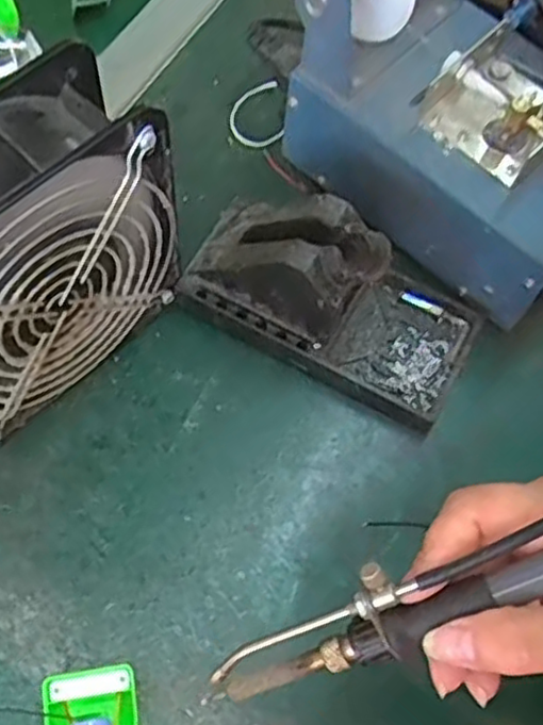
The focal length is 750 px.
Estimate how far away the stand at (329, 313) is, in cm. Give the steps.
Edge pixels: (211, 228), (462, 364)
Real size: about 15.2 cm
Size in the image = sqrt((462 - 211)^2 + (364 - 228)^2) = 285 px
Depth = focal length * real size / size in the image = 750 * 15.2 / 285 = 40.0 cm
